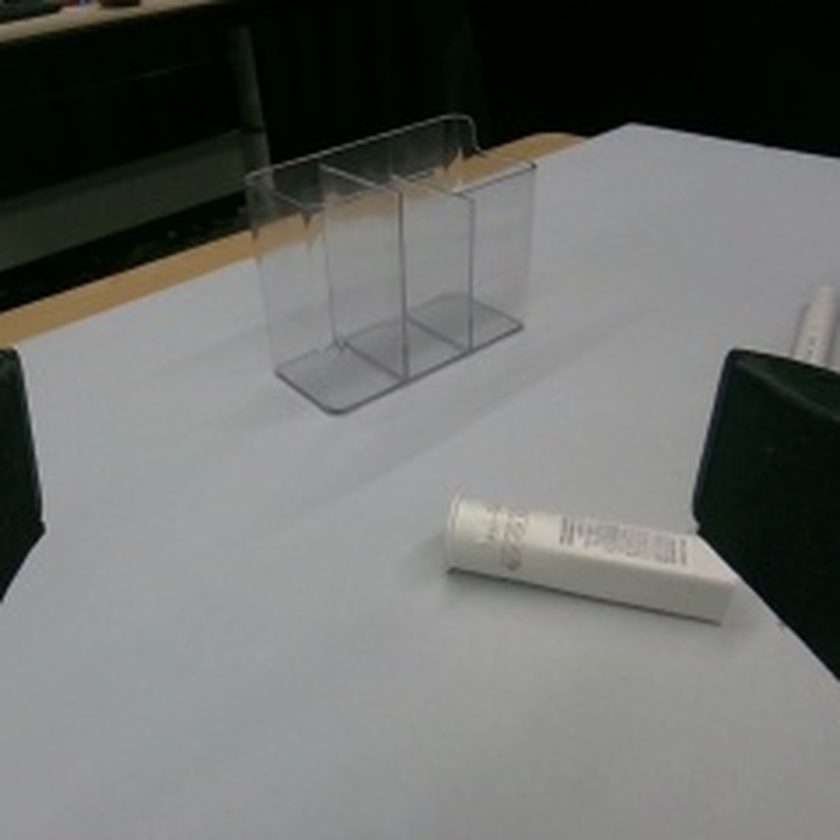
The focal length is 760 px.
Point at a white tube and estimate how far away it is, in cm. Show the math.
Pixel: (656, 568)
Opposite edges: (448, 527), (732, 584)
Size in pixels = √((732 − 448)² + (584 − 527)²) = 290 px
Real size ≈ 8.7 cm
Distance = focal length × real size / size in pixels = 760 × 8.7 / 290 = 22.8 cm
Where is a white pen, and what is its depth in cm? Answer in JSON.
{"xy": [817, 323], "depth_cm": 36.0}
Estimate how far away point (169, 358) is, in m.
0.424
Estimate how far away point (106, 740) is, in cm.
22.6
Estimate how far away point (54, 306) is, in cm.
53.8
